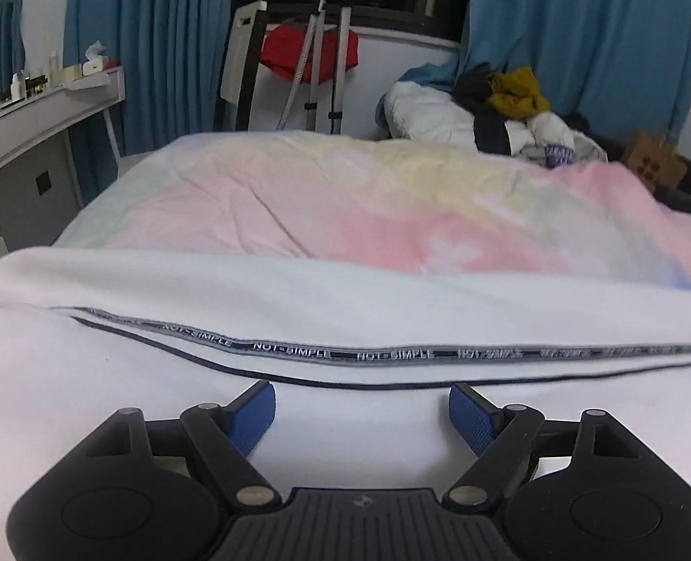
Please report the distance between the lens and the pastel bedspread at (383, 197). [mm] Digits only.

423

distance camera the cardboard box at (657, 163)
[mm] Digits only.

1267

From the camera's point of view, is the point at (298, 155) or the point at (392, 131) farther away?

point at (392, 131)

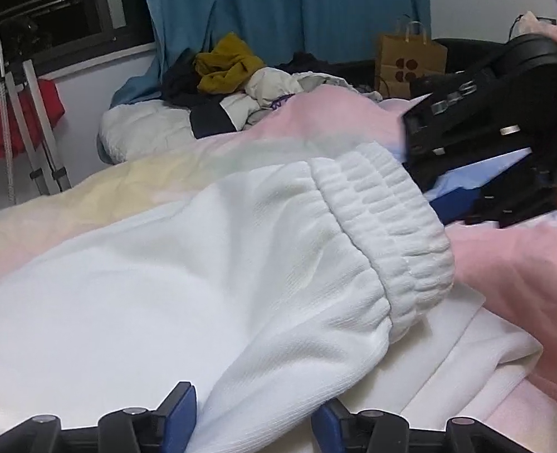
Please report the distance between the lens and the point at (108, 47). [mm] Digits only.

1630

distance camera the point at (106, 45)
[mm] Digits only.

1628

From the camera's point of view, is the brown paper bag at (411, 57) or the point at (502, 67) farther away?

brown paper bag at (411, 57)

